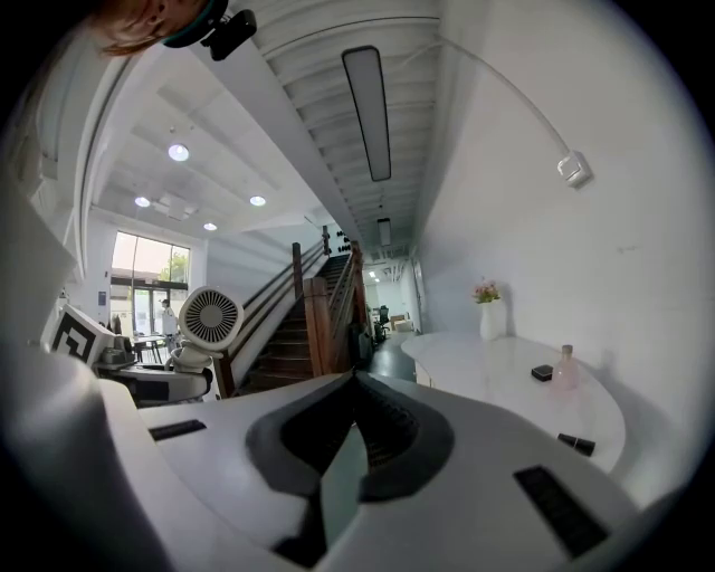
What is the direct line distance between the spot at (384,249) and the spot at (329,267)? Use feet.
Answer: Roughly 5.5 feet in a straight line.
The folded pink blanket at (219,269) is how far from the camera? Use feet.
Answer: This photo doesn't show any folded pink blanket.
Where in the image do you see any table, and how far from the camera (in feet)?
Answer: (492,371), 1.5 feet
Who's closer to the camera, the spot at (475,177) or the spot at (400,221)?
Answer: The spot at (475,177) is nearer.
